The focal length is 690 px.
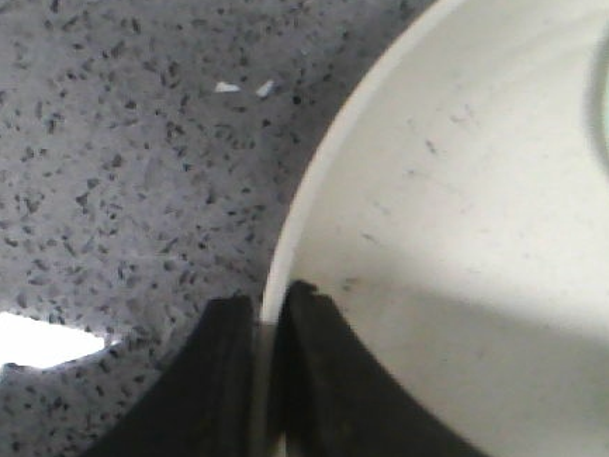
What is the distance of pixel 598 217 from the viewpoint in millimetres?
148

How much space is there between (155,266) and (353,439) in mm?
75

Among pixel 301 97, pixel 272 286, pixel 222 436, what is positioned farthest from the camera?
pixel 301 97

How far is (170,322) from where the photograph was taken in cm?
14.0

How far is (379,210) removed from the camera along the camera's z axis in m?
0.141

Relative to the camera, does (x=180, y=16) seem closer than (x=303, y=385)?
No

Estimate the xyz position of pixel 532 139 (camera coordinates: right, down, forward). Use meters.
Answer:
(0.047, -0.019, 0.146)

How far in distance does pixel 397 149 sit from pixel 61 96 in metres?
0.070

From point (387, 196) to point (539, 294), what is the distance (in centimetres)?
3.8

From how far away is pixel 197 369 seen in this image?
3.59 inches

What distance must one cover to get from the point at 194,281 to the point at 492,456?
7.1cm

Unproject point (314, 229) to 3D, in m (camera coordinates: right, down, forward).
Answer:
(0.002, 0.000, 0.136)

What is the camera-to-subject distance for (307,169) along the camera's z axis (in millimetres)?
136

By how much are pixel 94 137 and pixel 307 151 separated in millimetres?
44

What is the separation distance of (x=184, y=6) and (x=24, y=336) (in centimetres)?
7.5

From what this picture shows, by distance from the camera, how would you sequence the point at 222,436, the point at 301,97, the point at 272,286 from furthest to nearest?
the point at 301,97, the point at 272,286, the point at 222,436

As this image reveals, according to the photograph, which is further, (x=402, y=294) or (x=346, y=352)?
(x=402, y=294)

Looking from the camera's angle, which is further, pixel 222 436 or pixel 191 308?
pixel 191 308

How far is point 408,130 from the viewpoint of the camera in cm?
14.1

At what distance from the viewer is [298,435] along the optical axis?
9.8cm

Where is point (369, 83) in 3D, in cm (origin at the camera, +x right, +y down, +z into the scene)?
(1.3, -2.9, 13.7)

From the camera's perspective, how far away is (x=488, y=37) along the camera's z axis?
0.140 metres

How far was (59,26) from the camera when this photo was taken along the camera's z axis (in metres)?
0.139
